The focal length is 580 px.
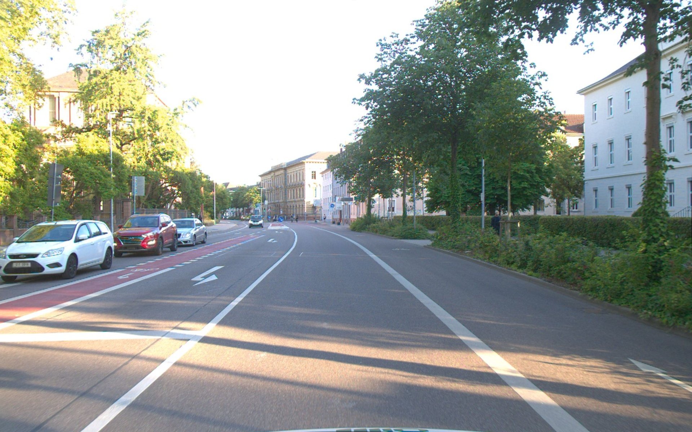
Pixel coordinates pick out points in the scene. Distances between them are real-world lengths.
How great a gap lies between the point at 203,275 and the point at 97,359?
29.7ft

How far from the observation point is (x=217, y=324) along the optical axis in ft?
26.8

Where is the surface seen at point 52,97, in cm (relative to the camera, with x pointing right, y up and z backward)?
(-3690, 1350, -7174)

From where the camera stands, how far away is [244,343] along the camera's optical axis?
7040 mm

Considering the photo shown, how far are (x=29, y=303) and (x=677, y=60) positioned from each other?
13.5 meters

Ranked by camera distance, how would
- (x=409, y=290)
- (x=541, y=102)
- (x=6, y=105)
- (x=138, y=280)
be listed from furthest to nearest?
(x=6, y=105) > (x=541, y=102) > (x=138, y=280) > (x=409, y=290)

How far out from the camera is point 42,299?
11.5 metres

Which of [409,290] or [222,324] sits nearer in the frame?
[222,324]

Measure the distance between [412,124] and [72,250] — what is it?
18.5 meters

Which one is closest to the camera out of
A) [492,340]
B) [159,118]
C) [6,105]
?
[492,340]

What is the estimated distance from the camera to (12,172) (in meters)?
26.6

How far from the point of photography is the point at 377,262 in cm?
1895

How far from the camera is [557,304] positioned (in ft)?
34.6

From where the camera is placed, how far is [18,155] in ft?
92.6

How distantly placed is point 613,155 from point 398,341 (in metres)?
52.5

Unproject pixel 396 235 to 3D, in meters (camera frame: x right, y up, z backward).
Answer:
(3.09, -1.48, -39.61)

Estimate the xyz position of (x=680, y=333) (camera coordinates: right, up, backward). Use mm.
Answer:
(4635, -1627, -8204)

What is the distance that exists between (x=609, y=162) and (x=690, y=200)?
12968 millimetres

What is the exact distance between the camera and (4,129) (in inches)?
1101

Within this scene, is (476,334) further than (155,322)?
No

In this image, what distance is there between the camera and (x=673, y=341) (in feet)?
24.6

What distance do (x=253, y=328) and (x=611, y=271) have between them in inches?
277

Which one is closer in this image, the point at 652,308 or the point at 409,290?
the point at 652,308
